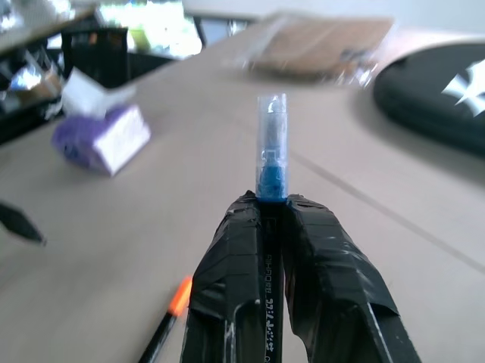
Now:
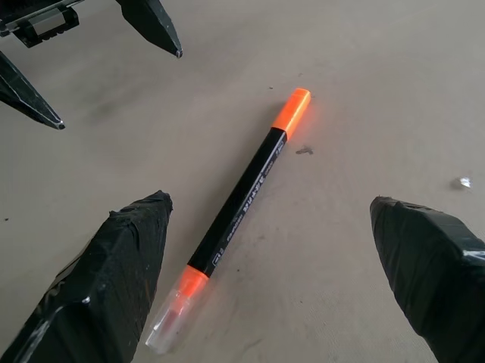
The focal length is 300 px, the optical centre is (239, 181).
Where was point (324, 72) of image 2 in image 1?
hidden
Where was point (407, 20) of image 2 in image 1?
hidden
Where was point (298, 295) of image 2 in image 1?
out of view
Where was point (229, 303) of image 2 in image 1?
out of view
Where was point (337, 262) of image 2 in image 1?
out of view
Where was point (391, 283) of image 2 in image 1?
on the gripper
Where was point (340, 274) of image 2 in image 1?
out of view
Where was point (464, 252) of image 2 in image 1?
on the gripper
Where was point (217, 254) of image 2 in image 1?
out of view
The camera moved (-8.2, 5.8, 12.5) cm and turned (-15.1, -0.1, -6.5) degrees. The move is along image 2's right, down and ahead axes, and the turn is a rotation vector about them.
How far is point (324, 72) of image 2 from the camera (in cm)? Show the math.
Same point in image 1: hidden, so can't triangulate
Depth ≈ 19.1 cm
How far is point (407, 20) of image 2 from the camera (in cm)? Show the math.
Same point in image 1: hidden, so can't triangulate
Depth ≈ 20.0 cm
